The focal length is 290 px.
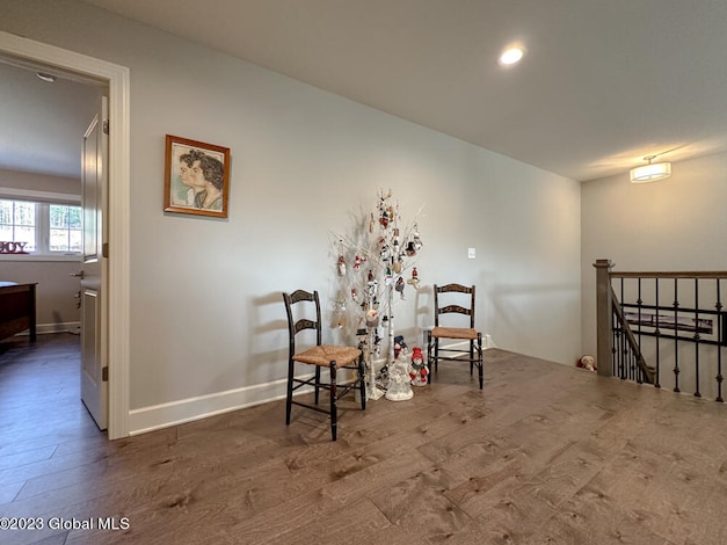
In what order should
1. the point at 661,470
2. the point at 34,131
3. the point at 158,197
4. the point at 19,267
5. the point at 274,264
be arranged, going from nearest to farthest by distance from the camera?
the point at 661,470 < the point at 158,197 < the point at 274,264 < the point at 34,131 < the point at 19,267

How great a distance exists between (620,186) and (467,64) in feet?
13.2

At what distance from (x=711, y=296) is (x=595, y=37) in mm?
3937

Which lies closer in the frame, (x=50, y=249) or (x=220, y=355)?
(x=220, y=355)

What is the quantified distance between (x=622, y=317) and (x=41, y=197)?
8104 mm

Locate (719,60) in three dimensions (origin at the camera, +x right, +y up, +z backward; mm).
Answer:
(2501, 1487, -2034)

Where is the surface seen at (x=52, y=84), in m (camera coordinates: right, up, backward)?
(-2.57, 1.56, -2.43)

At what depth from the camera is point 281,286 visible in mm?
2339

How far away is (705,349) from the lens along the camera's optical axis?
3824 millimetres

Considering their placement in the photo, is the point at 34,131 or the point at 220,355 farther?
the point at 34,131

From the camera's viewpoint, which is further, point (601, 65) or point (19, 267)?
point (19, 267)

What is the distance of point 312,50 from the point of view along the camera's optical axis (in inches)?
80.6

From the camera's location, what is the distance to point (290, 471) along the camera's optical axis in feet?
4.86

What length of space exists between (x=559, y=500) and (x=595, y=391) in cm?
163

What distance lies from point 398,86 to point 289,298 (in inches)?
77.6

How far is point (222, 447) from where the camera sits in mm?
1689

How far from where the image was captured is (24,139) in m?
3.47

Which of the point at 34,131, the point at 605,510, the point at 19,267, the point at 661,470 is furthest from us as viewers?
the point at 19,267

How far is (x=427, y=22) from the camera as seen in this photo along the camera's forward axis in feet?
5.87

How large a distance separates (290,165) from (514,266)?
3268mm

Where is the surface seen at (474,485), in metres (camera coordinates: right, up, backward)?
(0.52, -1.00, -1.39)

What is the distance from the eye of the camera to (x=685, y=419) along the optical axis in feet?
6.60

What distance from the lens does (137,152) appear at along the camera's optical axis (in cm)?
183
